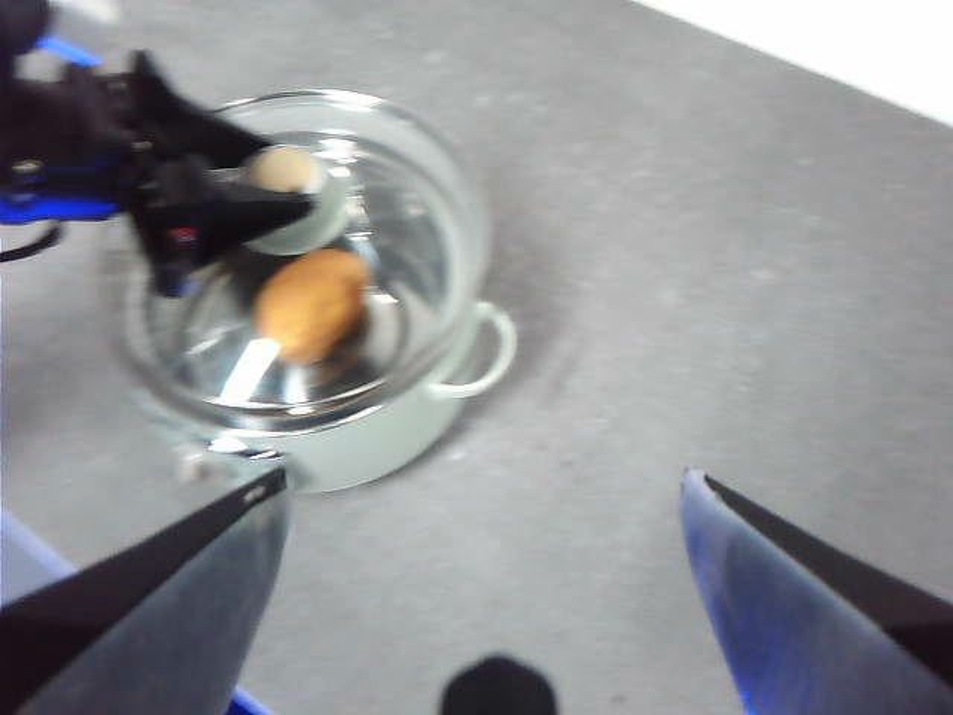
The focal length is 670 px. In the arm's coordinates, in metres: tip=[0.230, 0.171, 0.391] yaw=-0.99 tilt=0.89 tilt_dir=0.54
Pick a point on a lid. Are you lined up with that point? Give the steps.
Lid: at (402, 207)
Spot straight below the gripper: (454, 668)
Error right in the image ≈ -0.049 m
Error up in the image ≈ 0.295 m
Image right, in the arm's axes = (cos(yaw), sin(yaw)) = (cos(-0.99), sin(-0.99)) = (0.549, -0.836)
Image up, in the arm's axes = (-sin(yaw), cos(yaw)) = (0.836, 0.549)
Move = error right × image right + error up × image up = -0.049 × (0.549, -0.836) + 0.295 × (0.836, 0.549) = (0.220, 0.203) m
Goal = tip + move = (0.230, 0.171) + (0.220, 0.203) = (0.450, 0.374) m
Distance to move = √(0.220² + 0.203²) = 0.299 m
Lined up (within 0.02 m)? 0.299 ≥ 0.02, so no
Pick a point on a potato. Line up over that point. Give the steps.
Potato: at (308, 304)
Spot straight below the gripper: (454, 668)
Error right in the image ≈ -0.109 m
Error up in the image ≈ 0.220 m
Image right, in the arm's axes = (cos(yaw), sin(yaw)) = (cos(-0.99), sin(-0.99)) = (0.549, -0.836)
Image up, in the arm's axes = (-sin(yaw), cos(yaw)) = (0.836, 0.549)
Move = error right × image right + error up × image up = -0.109 × (0.549, -0.836) + 0.220 × (0.836, 0.549) = (0.124, 0.212) m
Goal = tip + move = (0.230, 0.171) + (0.124, 0.212) = (0.354, 0.383) m
Distance to move = √(0.124² + 0.212²) = 0.246 m
Lined up to begin with (within 0.02 m)? 0.246 ≥ 0.02, so no
